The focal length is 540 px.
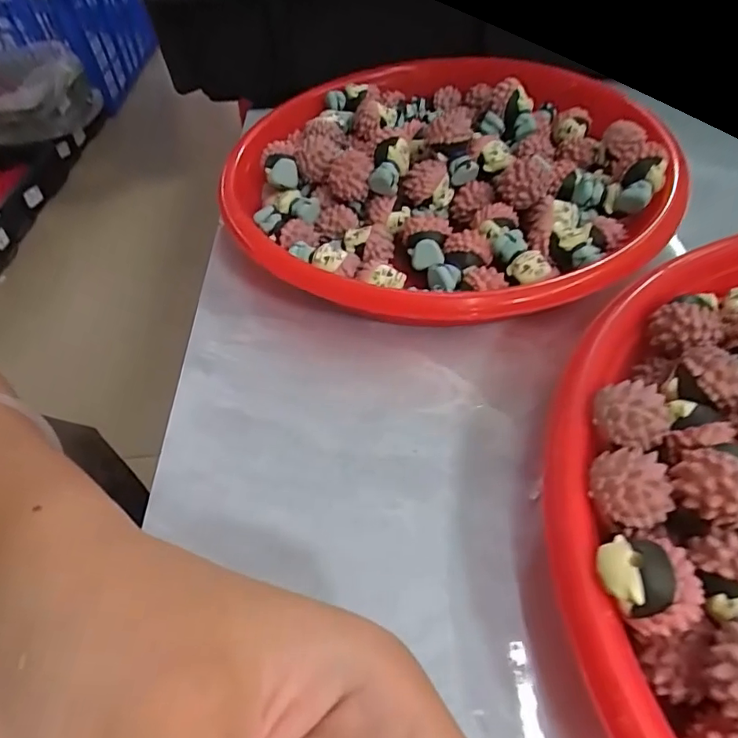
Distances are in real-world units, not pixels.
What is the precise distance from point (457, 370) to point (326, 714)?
12.5 cm

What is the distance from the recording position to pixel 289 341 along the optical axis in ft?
0.692

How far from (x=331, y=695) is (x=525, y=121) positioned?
0.849 feet

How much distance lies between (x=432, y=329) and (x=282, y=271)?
0.062 meters

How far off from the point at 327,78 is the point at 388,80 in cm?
3.9

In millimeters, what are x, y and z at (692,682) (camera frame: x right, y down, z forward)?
(69, 67, 115)

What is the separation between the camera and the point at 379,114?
0.858 feet

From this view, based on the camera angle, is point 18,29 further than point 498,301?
Yes

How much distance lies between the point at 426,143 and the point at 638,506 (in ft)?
0.578

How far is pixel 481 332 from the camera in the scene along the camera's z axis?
0.207 m

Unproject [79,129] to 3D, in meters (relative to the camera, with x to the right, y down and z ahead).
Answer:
(-1.186, -0.980, 2.204)

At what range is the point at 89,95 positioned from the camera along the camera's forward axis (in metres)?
2.127

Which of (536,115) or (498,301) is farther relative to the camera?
(536,115)

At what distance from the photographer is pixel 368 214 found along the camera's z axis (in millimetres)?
230

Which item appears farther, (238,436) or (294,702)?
(238,436)

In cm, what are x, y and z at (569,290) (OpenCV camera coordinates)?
(6.8, -2.7, 18.1)

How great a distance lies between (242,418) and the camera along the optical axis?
0.190 meters

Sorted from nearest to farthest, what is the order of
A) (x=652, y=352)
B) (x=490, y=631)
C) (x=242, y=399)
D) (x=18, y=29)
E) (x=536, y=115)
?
(x=490, y=631), (x=652, y=352), (x=242, y=399), (x=536, y=115), (x=18, y=29)

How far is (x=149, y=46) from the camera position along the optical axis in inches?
88.88

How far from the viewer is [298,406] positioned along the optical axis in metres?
0.191

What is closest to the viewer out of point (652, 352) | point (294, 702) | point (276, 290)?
point (294, 702)

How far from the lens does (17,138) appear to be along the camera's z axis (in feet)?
6.571

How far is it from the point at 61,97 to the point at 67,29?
30.7 cm
